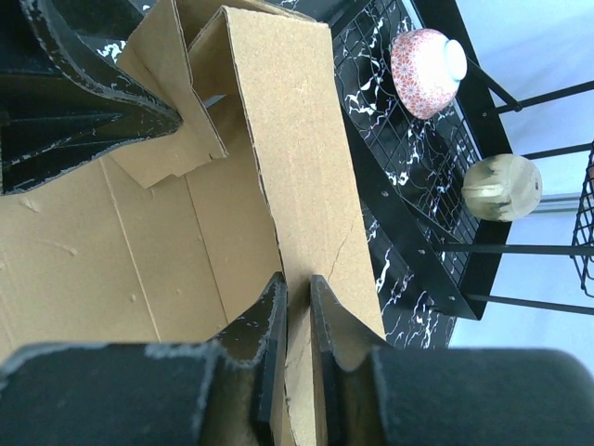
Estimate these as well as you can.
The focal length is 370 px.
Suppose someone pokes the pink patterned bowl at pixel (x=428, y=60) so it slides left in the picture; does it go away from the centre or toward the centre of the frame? toward the centre
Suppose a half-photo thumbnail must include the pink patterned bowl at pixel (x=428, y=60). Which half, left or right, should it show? right
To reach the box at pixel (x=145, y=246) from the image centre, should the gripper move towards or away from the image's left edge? towards
